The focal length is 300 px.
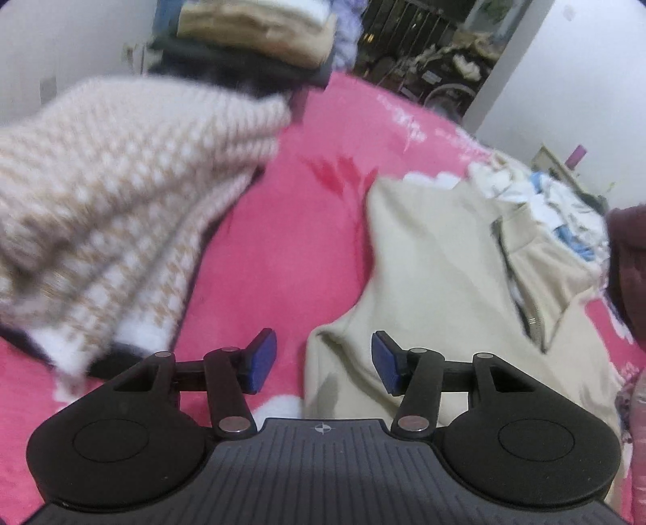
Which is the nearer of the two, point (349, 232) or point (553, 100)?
point (349, 232)

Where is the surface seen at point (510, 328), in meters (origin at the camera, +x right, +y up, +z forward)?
(0.203, -0.067, 0.285)

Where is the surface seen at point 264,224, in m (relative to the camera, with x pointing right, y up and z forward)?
(-0.056, 0.040, 0.268)

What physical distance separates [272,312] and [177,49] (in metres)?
0.390

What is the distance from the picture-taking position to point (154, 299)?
0.508 feet

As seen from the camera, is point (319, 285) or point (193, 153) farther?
point (319, 285)

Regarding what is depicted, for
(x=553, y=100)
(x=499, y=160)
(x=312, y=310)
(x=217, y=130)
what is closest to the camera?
(x=217, y=130)

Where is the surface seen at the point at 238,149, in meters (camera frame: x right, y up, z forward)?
(-0.071, 0.096, 0.224)

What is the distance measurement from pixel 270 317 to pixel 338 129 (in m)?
0.348

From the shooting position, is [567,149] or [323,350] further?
[567,149]

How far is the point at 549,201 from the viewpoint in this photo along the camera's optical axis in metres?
0.480

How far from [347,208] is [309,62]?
8.57 inches

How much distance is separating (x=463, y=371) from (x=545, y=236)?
471 millimetres

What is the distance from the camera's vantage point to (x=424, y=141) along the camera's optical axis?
54.9 cm

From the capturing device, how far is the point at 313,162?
359 millimetres

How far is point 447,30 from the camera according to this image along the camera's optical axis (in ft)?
6.932

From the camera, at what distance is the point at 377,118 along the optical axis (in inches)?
20.96

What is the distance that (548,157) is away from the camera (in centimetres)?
123.4

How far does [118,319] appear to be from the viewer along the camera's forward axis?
5.43 inches

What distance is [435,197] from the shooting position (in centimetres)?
36.5

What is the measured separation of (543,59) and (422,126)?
4.538ft

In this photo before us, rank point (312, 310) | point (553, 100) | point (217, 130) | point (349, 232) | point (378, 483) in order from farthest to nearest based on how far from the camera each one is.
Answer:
point (553, 100) > point (349, 232) > point (312, 310) > point (217, 130) > point (378, 483)

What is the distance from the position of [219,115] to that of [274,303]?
0.147 metres
